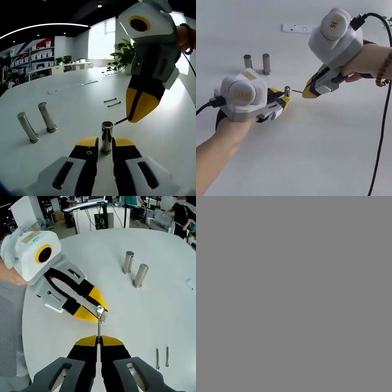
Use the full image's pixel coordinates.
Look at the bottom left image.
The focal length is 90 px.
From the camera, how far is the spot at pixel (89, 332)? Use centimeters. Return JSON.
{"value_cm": 17.1}
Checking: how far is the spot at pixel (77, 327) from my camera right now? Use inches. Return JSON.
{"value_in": 7.0}
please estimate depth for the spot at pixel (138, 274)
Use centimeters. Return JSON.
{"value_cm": 18.4}
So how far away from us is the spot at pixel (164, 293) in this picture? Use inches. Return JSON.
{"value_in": 7.8}
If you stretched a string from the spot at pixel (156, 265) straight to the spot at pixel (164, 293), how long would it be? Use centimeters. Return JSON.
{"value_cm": 11.3}
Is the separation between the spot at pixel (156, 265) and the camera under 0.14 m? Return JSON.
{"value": false}
